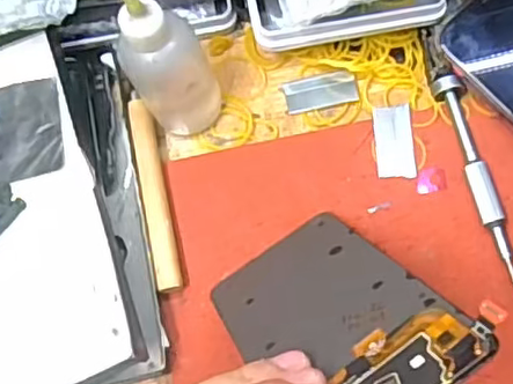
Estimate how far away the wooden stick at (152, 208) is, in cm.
34.3
